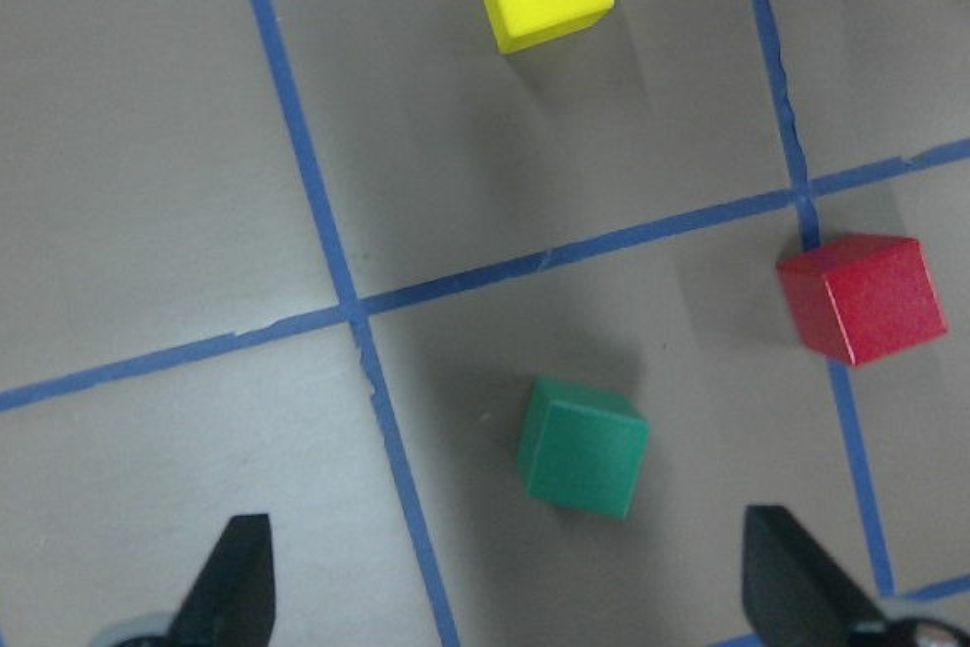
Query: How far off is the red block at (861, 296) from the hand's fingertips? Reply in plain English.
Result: The gap between the jaw tips and the red block at (861, 296) is about 272 mm.
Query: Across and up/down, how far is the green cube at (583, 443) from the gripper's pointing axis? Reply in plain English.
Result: The in-plane displacement from the gripper axis to the green cube at (583, 443) amounts to 54 mm to the right and 55 mm down.
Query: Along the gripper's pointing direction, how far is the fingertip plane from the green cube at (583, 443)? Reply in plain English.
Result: The forward distance from the fingertips along the gripper's axis to the green cube at (583, 443) is 198 mm.
